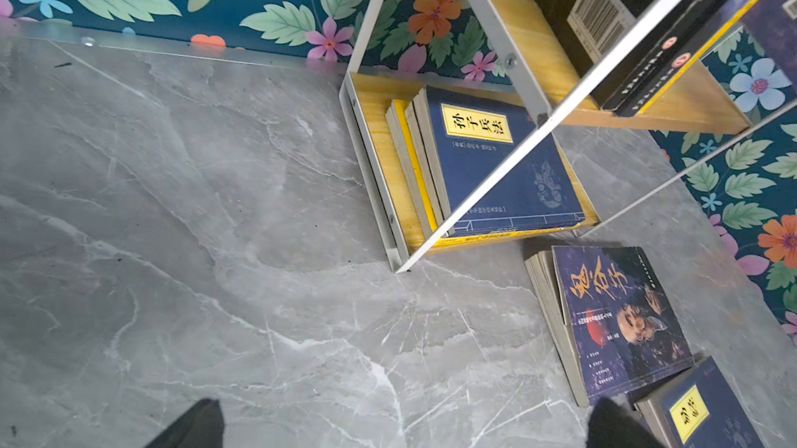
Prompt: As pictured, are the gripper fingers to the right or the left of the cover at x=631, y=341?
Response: left

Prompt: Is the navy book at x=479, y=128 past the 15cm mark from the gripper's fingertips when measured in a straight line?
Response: yes

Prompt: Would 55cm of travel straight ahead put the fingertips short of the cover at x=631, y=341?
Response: no

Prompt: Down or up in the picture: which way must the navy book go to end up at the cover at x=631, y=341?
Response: down

